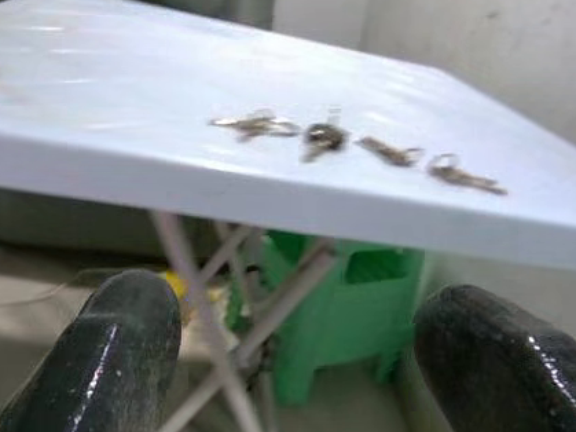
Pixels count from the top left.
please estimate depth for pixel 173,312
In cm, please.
Around 9.6 cm.
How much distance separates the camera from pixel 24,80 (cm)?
It's about 47.6 cm away.
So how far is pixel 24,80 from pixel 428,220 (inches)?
It's about 14.0 in.
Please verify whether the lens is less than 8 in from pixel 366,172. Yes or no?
No
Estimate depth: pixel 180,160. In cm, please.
Depth: 40.6 cm.
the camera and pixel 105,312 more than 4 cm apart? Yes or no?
Yes
